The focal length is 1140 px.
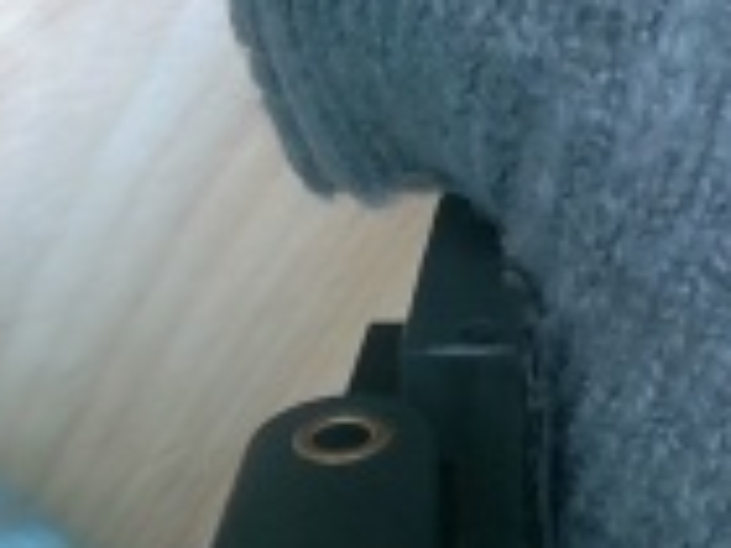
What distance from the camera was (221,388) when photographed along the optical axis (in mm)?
230

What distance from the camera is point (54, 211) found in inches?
9.34

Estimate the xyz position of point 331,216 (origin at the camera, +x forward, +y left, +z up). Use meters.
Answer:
(0.234, 0.006, 0.012)

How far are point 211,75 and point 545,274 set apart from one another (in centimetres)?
16.7

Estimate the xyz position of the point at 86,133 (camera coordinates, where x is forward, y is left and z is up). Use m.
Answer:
(0.240, 0.053, 0.028)

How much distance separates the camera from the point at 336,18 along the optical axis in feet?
0.308

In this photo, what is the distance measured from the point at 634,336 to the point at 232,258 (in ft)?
0.526

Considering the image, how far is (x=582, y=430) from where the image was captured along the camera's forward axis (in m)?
0.083

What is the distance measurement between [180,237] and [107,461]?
0.148ft

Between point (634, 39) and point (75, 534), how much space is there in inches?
6.98

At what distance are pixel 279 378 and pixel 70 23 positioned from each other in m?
0.083

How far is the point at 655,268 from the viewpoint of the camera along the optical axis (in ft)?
0.261

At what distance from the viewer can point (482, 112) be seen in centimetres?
8.7

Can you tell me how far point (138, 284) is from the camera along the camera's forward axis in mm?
234

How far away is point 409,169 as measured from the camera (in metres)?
0.104

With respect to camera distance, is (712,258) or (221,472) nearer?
(712,258)

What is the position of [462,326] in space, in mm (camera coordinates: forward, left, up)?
(84, -7, -4)

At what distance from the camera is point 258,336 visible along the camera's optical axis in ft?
0.759

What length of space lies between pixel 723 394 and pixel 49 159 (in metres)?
0.185
